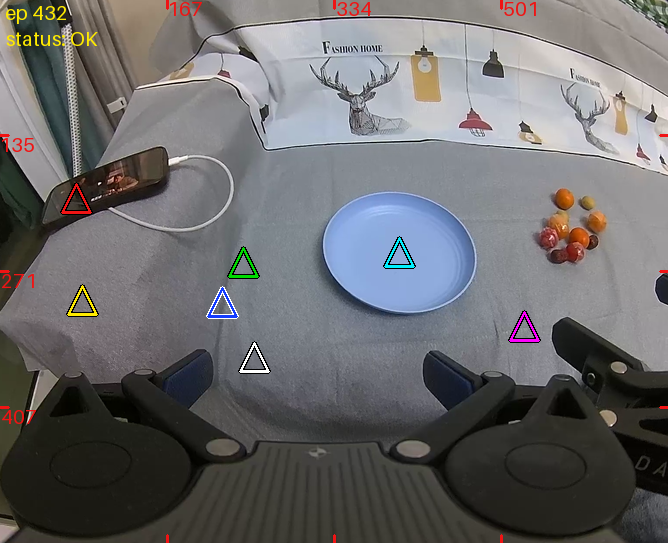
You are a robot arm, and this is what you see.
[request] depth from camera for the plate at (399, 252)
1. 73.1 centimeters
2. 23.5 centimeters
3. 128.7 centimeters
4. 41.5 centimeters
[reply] 4
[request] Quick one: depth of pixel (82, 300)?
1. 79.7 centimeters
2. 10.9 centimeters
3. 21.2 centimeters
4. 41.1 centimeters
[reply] 3
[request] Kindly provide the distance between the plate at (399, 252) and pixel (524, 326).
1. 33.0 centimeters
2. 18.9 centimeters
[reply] 2
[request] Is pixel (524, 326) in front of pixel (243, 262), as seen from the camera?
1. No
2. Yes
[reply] 2
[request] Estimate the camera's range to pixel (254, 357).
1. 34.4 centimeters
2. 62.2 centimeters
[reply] 1
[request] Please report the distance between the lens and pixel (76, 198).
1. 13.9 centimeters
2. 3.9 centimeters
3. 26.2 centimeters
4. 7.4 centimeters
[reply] 3
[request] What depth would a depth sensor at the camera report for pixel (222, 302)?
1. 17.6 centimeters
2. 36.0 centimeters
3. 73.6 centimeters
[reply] 2
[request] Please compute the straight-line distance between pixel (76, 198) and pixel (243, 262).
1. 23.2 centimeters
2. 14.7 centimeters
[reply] 1
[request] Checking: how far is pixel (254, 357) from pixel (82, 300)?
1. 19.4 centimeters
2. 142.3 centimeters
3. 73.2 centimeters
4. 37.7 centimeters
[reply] 1
